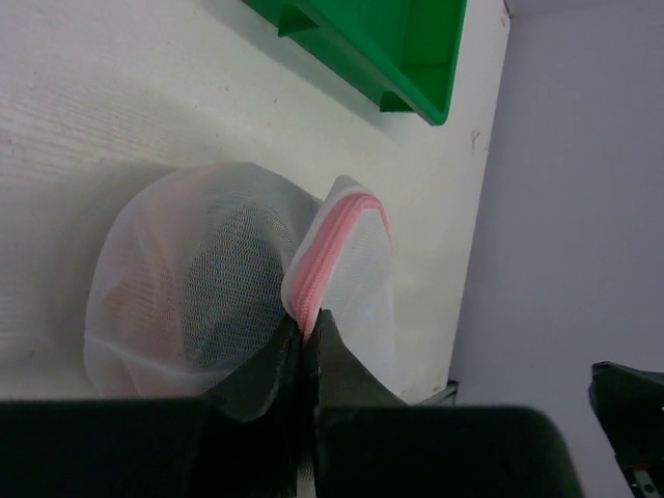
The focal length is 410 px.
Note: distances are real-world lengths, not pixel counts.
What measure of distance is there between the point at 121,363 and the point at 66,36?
0.15 m

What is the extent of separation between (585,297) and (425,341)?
0.31 meters

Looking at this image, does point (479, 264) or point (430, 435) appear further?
point (479, 264)

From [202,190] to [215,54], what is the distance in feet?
0.41

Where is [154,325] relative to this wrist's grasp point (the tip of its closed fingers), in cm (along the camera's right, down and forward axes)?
(-6.4, 0.4, 0.8)

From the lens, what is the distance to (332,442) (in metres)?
0.03

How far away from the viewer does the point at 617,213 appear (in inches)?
26.95

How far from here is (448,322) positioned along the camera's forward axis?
2.336 ft

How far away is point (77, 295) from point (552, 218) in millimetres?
753

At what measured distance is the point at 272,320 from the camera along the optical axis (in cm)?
15.2

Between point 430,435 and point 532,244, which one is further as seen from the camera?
point 532,244

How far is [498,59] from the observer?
2.395 ft

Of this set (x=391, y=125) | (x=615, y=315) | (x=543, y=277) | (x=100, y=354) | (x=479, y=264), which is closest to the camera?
(x=100, y=354)

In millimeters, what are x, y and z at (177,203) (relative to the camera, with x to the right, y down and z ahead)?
(-67, -20, 168)

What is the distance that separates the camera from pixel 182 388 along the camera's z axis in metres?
0.14

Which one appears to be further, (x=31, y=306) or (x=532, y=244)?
(x=532, y=244)

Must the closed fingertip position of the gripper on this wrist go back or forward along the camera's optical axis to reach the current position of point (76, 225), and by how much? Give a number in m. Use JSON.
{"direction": "forward", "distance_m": 0.048}

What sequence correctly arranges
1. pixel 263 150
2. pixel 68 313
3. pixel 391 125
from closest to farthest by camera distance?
pixel 68 313
pixel 263 150
pixel 391 125

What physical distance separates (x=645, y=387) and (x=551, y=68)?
0.65 metres

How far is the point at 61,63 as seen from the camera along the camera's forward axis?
0.596ft

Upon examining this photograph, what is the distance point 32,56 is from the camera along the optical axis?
0.568 ft

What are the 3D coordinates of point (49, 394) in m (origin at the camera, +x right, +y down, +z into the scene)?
(-0.143, 0.070, 0.197)

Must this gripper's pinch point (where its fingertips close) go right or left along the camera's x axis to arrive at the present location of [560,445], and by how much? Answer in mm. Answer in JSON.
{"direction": "right", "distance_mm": 26}

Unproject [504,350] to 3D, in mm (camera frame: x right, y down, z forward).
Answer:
(312, 184, 757)

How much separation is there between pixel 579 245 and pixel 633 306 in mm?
129

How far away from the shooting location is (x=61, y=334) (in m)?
0.20

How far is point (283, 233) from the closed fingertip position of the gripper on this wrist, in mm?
37
